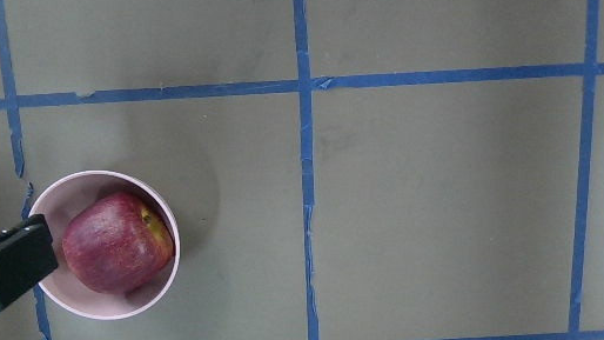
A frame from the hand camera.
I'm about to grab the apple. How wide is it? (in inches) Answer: 3.0
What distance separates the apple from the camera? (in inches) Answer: 16.4
